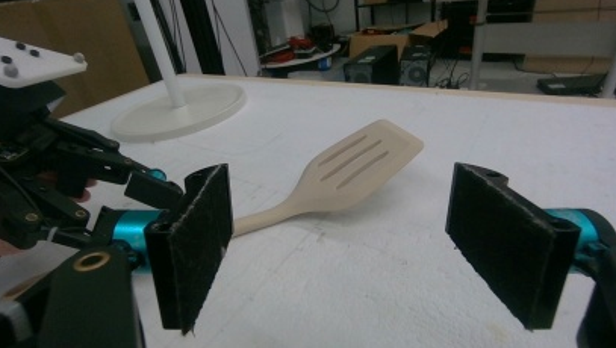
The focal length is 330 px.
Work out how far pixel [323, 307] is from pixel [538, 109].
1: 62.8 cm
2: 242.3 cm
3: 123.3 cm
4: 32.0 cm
4
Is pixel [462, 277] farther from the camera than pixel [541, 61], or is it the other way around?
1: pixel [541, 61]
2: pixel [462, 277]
1
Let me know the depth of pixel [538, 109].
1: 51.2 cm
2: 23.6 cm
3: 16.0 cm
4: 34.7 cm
4
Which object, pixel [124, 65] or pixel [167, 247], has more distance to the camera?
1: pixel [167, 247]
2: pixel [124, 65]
2
